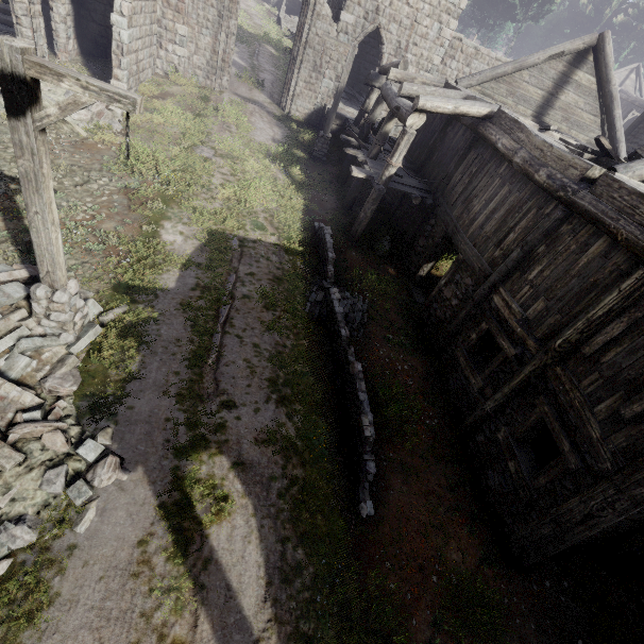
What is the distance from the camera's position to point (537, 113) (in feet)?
47.4

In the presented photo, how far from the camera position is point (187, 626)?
4569 mm

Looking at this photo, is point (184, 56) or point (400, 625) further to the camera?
point (184, 56)

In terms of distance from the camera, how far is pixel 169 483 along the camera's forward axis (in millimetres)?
5603

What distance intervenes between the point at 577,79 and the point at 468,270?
442 inches

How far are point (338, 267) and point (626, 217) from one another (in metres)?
7.35

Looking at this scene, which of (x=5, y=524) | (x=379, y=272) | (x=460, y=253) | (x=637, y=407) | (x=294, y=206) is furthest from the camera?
(x=294, y=206)

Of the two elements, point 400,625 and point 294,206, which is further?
point 294,206

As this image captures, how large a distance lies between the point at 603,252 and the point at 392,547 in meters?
6.71

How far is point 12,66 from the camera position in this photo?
394cm

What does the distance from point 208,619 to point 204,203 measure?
10576mm

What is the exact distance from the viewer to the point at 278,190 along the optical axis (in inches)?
528

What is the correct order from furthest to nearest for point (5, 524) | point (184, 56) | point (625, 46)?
point (625, 46) → point (184, 56) → point (5, 524)

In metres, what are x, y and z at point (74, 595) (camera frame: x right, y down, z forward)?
(-3.14, 3.47, 4.37)

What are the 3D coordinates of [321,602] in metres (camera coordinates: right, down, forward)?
(-0.01, 4.30, 5.28)

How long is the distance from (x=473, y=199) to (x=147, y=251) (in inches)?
369

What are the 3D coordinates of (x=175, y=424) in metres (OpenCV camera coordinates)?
(-2.68, 1.87, 6.26)

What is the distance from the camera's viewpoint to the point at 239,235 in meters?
10.8

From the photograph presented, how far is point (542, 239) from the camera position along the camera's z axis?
7.58 m

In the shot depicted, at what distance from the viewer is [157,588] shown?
4.71 m

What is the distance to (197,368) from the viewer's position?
7191 millimetres

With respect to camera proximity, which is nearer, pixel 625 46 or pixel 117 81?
pixel 117 81

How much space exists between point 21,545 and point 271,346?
5.14 metres
